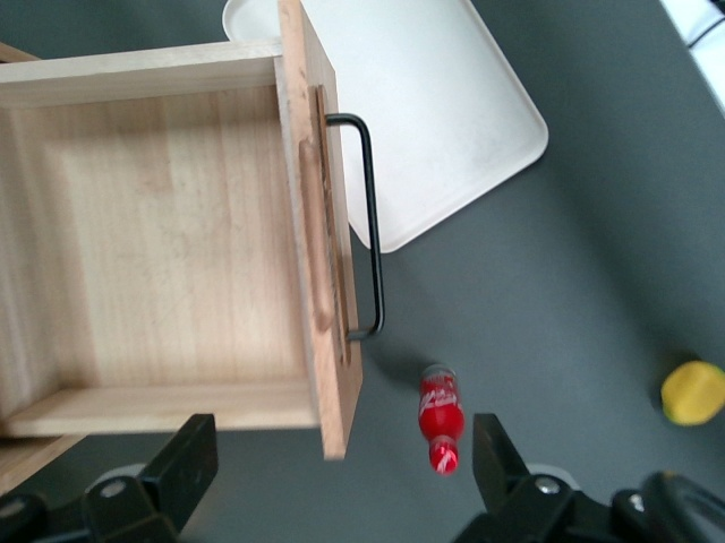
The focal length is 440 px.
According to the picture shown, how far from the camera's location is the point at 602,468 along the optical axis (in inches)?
23.37

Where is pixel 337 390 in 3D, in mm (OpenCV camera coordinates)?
(-21, 81, 297)

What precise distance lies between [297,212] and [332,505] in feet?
1.754

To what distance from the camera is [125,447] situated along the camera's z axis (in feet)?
2.253

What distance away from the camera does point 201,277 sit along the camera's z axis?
395 mm

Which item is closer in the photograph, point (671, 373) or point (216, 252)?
point (216, 252)

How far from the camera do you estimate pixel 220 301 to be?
1.301 ft

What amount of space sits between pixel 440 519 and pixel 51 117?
682mm

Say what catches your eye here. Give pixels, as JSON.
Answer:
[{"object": "handle", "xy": [373, 226]}]

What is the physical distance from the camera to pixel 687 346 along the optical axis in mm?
554

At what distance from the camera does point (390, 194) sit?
568mm

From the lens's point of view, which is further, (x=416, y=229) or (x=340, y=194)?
(x=416, y=229)

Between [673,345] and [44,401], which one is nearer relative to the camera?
[44,401]

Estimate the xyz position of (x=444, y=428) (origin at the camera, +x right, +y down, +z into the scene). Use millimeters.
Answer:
(81, 166, 462)

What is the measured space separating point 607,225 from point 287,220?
0.404 metres

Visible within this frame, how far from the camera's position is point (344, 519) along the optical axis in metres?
0.656

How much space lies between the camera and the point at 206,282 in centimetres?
39.5

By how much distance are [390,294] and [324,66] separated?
1.068 feet
